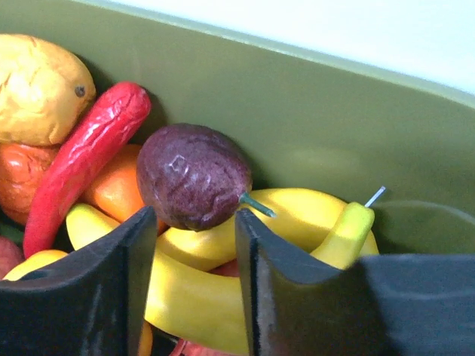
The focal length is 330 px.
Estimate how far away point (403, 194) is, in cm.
15.9
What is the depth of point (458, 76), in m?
0.118
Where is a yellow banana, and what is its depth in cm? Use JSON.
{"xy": [308, 209], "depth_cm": 16.5}
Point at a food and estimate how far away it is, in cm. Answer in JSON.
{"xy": [16, 84], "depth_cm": 15.1}
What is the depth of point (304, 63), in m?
0.138
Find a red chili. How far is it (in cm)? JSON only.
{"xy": [111, 122], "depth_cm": 17.0}
